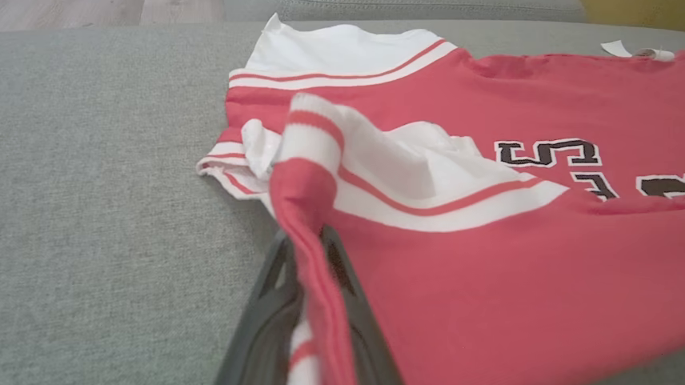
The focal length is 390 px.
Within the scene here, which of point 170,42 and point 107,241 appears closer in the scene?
point 107,241

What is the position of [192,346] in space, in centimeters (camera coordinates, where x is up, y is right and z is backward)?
(-5.3, -5.2, -12.9)

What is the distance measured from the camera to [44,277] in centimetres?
13.6

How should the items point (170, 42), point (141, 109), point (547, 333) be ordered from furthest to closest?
point (170, 42)
point (141, 109)
point (547, 333)

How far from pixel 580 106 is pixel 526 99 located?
37 millimetres

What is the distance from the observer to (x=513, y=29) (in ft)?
1.335

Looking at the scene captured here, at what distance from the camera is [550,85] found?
0.917 feet

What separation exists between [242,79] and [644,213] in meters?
0.218

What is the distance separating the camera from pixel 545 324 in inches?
5.31

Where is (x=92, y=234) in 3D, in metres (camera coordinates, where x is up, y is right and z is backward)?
(-0.017, -0.104, -0.152)

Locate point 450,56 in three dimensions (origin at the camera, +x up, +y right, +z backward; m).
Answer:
(0.093, 0.073, -0.278)

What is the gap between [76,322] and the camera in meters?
0.127

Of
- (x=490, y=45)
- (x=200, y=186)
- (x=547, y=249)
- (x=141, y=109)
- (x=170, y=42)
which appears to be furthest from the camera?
(x=490, y=45)

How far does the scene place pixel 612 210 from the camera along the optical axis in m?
0.189

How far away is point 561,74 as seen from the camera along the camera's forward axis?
30.0cm

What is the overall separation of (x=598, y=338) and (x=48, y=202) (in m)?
0.220

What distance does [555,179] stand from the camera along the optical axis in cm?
21.1

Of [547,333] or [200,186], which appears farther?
[200,186]

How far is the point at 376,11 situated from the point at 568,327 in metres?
0.510

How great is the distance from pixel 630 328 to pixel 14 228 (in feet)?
0.776

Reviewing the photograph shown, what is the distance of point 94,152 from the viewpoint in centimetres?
18.6

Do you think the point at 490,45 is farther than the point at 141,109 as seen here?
Yes

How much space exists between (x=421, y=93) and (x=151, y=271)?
0.187m
